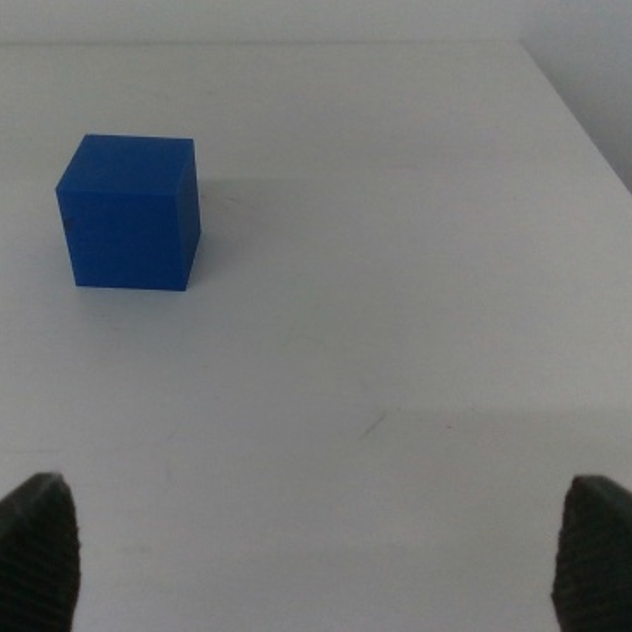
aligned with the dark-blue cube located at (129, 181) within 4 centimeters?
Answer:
No.
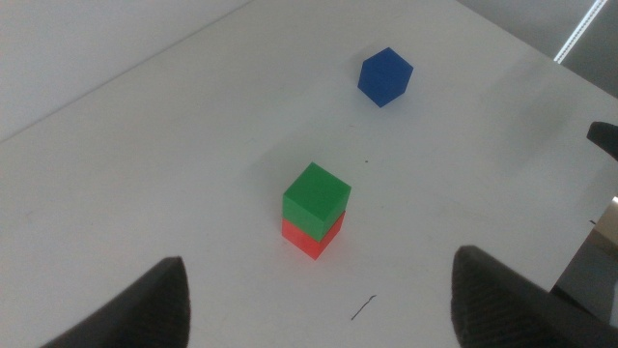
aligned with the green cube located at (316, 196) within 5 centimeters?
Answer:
No.
